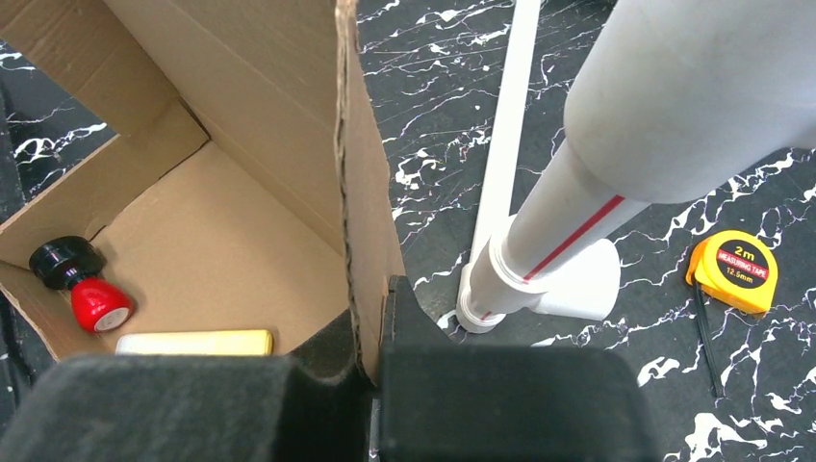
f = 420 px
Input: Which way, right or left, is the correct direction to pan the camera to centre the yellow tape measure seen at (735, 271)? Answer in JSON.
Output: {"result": "right"}
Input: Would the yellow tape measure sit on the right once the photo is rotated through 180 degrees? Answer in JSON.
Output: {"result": "no"}
